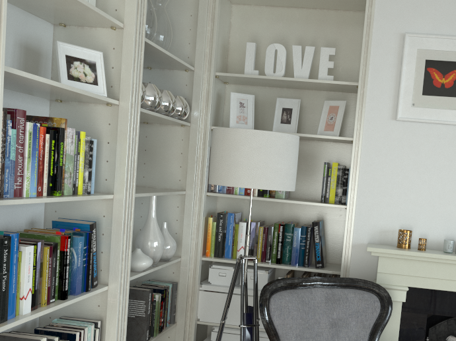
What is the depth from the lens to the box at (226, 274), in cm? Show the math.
Edge pixels: (208, 275), (239, 276)
Real size across the line of sight ≈ 20.4 cm
Apparent size = √((239 - 208)² + (276 - 275)²) = 31 px
Focal length ≈ 590 px
Depth = focal length · real size / apparent size = 590 · 20.4 / 31 = 388.3 cm
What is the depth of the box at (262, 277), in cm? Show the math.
Edge pixels: (247, 277), (274, 277)
Real size across the line of sight ≈ 17.7 cm
Apparent size = 274 - 247 = 27 px
Depth = focal length · real size / apparent size = 590 · 17.7 / 27 = 386.8 cm
